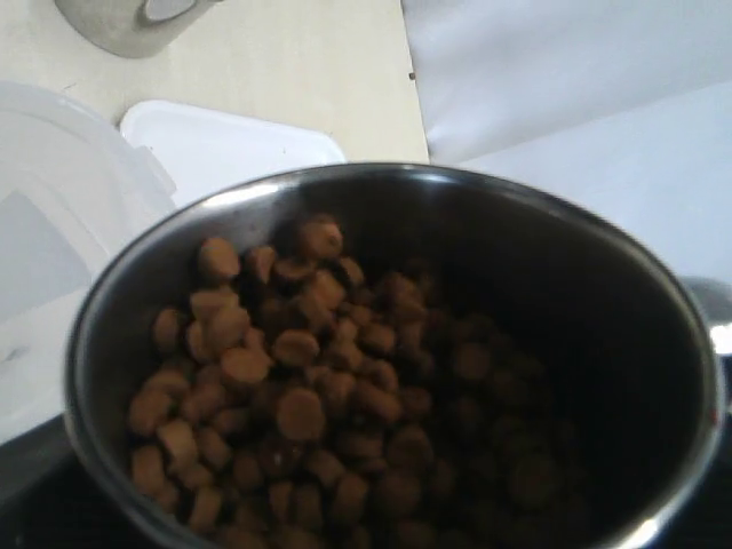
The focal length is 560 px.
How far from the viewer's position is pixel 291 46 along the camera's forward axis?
19.13 inches

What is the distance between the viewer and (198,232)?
118mm

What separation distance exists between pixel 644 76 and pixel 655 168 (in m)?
0.080

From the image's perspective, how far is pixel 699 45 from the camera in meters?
0.453

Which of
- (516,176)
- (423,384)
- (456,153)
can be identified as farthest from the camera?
(456,153)

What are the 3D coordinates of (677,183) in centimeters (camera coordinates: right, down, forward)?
(25.4, -5.6, 46.3)

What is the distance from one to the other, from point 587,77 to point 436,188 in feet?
1.479

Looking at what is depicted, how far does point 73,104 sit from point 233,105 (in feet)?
0.912

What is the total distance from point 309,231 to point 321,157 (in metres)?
0.354

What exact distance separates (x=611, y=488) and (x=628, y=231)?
1.457 feet

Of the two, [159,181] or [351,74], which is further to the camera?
[351,74]

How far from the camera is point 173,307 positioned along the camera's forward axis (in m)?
0.115

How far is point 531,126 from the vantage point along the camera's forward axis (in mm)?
547

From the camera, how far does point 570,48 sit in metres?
0.525

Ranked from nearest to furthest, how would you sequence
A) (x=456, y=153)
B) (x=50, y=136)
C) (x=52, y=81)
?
1. (x=50, y=136)
2. (x=52, y=81)
3. (x=456, y=153)

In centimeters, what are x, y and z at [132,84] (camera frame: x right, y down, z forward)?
(-14.6, -10.6, 35.6)

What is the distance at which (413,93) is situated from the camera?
2.068ft

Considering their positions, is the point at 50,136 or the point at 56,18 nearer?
the point at 50,136

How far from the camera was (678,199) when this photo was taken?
462mm

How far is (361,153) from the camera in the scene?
0.526 metres

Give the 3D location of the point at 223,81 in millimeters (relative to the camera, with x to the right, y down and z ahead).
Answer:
(-104, -125, 415)

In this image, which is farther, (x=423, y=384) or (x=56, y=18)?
(x=56, y=18)

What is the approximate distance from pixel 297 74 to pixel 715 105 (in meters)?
0.336
